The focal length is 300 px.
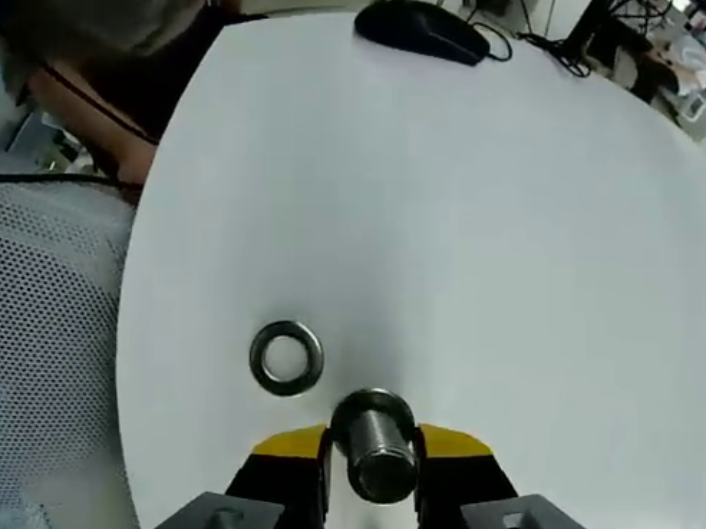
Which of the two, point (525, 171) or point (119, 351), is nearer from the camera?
point (119, 351)

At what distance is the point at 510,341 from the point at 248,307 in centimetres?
13.7

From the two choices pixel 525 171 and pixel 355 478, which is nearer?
pixel 355 478

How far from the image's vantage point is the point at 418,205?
16.1 cm

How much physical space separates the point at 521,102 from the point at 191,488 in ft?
1.144

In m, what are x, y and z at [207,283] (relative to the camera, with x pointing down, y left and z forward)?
(0.009, 0.078, 0.150)

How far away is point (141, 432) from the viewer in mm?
125

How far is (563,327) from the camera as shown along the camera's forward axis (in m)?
0.142

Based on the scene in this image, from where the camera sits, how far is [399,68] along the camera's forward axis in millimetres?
196

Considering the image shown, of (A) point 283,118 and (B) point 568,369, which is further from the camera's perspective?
(A) point 283,118

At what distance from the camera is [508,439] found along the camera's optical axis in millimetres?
125

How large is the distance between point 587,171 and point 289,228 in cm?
22.1

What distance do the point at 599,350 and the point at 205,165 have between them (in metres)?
0.275

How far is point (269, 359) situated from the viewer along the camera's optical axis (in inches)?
5.44

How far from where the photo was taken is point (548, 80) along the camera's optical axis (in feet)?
0.668

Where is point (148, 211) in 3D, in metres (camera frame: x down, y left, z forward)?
(-0.038, 0.133, 0.163)

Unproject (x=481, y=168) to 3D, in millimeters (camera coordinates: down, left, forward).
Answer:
(-61, -78, 169)

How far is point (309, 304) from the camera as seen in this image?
0.480ft

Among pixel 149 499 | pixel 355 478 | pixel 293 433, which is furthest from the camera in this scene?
pixel 149 499

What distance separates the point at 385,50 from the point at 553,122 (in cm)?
14.7

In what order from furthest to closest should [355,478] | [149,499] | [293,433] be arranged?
1. [149,499]
2. [293,433]
3. [355,478]

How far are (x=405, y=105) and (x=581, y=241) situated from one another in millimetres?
148

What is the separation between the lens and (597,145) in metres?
0.184
